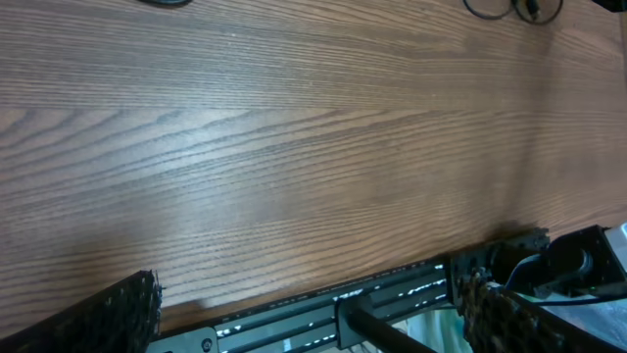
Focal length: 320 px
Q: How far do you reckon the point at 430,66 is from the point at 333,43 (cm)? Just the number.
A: 16.1
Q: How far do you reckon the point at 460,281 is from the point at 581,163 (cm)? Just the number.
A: 42.8
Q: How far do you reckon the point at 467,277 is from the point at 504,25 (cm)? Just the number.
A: 42.7
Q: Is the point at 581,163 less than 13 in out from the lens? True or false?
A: False
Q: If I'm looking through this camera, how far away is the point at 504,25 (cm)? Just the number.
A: 54.0
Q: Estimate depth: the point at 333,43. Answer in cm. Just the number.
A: 38.6
